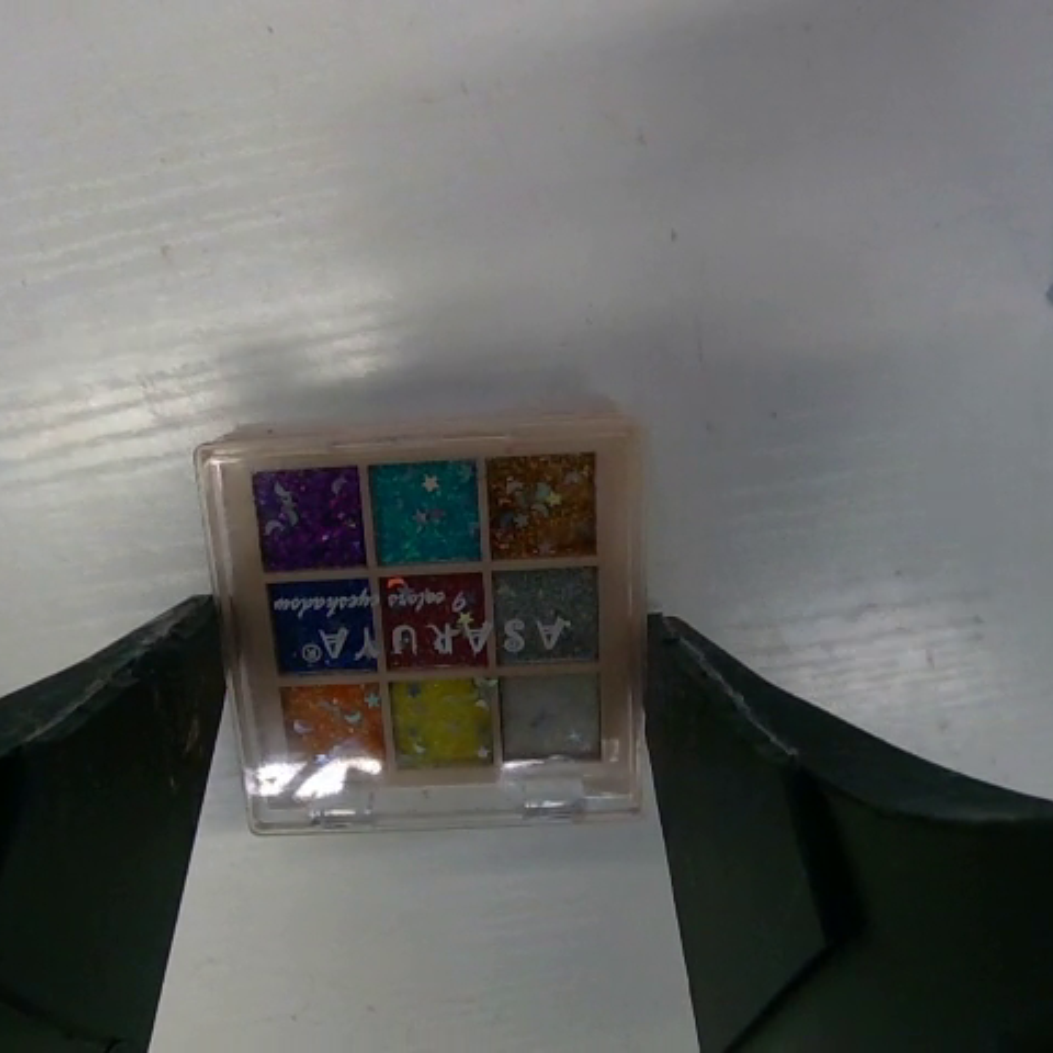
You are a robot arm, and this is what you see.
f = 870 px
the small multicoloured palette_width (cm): 7
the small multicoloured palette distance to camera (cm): 14
